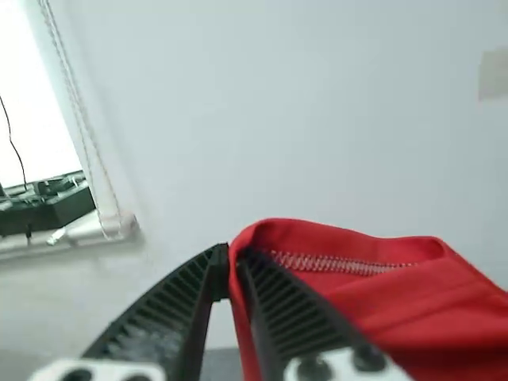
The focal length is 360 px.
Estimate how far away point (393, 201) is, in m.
0.53
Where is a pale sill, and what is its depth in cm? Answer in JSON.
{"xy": [71, 234], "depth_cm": 61.7}
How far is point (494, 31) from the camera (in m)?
0.44
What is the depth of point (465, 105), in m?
0.47
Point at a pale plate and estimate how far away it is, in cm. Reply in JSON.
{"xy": [494, 72], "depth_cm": 45.5}
